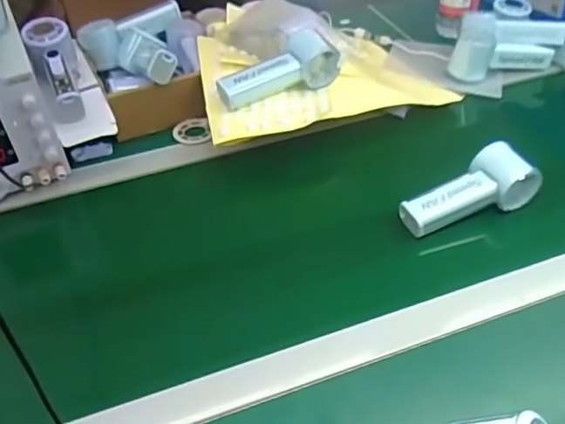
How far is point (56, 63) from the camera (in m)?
0.671
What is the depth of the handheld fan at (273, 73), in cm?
68.7
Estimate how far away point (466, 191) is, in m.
0.580
